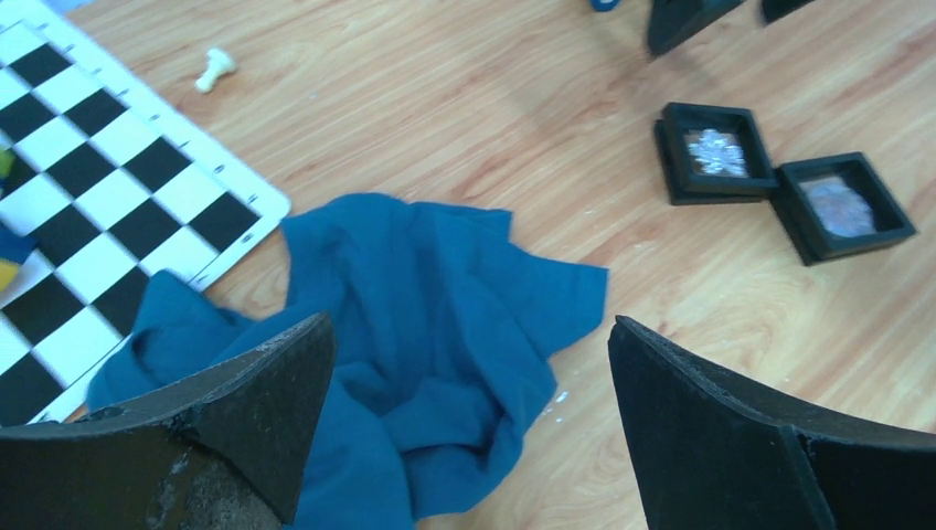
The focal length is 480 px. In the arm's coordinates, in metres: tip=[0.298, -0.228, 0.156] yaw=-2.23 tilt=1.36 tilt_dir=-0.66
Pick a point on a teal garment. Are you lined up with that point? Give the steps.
Teal garment: at (456, 309)
Spot straight below the gripper: (474, 394)
Gap right in the picture: about -0.009 m
Gap up in the picture: about 0.043 m
Picture right, in the arm's axes = (cos(yaw), sin(yaw)) = (cos(-2.23), sin(-2.23)) = (-0.612, -0.790)
Picture up, in the arm's axes = (-sin(yaw), cos(yaw)) = (0.790, -0.612)
Move = gap right * picture right + gap up * picture up = -0.009 * (-0.612, -0.790) + 0.043 * (0.790, -0.612) = (0.039, -0.019) m
New position = tip + move = (0.298, -0.228) + (0.039, -0.019) = (0.337, -0.247) m
Length of the move = sqrt(0.039^2 + (-0.019)^2) = 0.043 m
Lined up (within 0.02 m)? 0.043 >= 0.02, so no
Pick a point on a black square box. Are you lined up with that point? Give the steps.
Black square box: at (840, 212)
Spot straight below the gripper: (474, 394)
Gap right in the picture: about 0.248 m
Gap up in the picture: about 0.128 m
Picture right, in the arm's axes = (cos(yaw), sin(yaw)) = (cos(-2.23), sin(-2.23)) = (-0.612, -0.790)
Picture up, in the arm's axes = (-sin(yaw), cos(yaw)) = (0.790, -0.612)
Move = gap right * picture right + gap up * picture up = 0.248 * (-0.612, -0.790) + 0.128 * (0.790, -0.612) = (-0.051, -0.274) m
New position = tip + move = (0.298, -0.228) + (-0.051, -0.274) = (0.247, -0.502) m
Length of the move = sqrt((-0.051)^2 + (-0.274)^2) = 0.279 m
Lined up (within 0.02 m)? 0.279 >= 0.02, so no
